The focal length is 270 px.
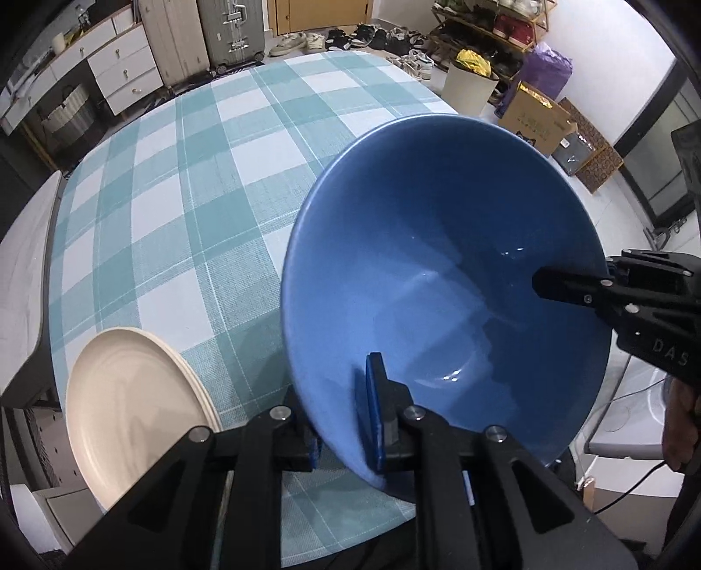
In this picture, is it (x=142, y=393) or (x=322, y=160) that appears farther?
(x=322, y=160)

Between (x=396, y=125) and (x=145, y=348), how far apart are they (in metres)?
0.237

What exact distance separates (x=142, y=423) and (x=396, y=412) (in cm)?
23.5

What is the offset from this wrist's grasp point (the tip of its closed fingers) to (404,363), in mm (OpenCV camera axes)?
(32, 7, 19)

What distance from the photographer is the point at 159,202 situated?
0.253 metres

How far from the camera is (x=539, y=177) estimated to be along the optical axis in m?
0.109

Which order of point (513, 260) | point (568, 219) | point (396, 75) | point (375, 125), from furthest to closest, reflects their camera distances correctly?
1. point (396, 75)
2. point (375, 125)
3. point (513, 260)
4. point (568, 219)

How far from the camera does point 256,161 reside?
279 millimetres

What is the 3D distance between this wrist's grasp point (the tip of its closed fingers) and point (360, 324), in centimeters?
2.0

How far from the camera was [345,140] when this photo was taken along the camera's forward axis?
300 mm

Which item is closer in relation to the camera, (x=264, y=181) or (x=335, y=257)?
(x=335, y=257)

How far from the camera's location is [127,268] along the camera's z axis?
22.4 cm

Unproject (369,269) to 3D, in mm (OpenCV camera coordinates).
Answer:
(11, -12, 141)

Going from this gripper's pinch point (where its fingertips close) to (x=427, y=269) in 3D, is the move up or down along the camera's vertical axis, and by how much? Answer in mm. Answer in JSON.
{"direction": "up", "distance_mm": 48}

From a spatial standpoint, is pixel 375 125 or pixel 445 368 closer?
pixel 445 368

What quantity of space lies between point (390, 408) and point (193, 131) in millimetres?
425

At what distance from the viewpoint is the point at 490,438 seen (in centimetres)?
6.2

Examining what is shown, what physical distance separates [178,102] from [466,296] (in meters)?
0.546

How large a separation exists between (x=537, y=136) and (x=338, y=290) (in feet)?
4.701

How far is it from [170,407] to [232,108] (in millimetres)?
405

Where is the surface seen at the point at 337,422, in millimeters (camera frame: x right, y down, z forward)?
(-4, 44, 82)

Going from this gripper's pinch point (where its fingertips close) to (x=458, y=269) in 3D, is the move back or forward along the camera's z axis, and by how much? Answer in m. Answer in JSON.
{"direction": "forward", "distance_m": 0.032}

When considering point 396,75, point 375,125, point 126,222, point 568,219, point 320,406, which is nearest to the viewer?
point 320,406

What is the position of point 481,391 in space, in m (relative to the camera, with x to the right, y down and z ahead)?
(0.084, 0.063, 0.147)

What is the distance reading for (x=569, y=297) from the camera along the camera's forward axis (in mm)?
112

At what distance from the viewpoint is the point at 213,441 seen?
63mm

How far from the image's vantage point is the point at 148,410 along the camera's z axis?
0.172 metres
